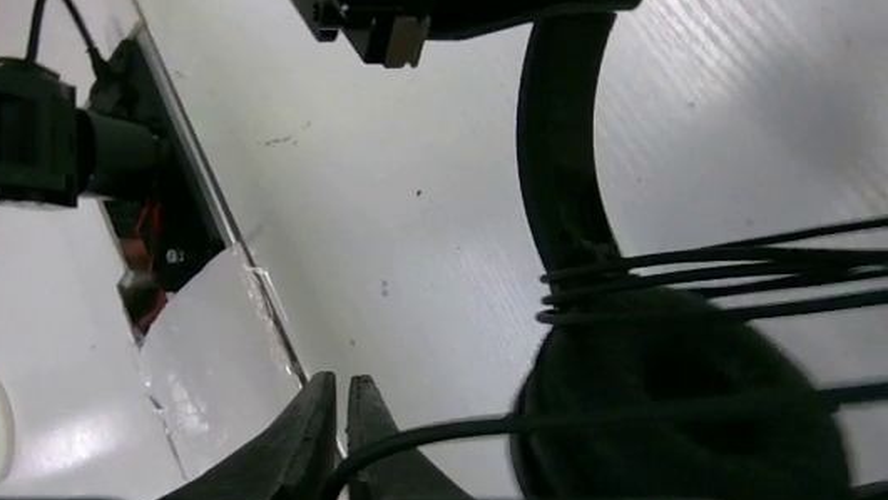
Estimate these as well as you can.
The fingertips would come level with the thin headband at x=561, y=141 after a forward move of 2.4 inches.
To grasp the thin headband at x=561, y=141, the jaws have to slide right.
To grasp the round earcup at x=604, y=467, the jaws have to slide right.
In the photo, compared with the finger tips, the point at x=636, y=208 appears higher.
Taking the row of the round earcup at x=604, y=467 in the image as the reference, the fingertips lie above it.
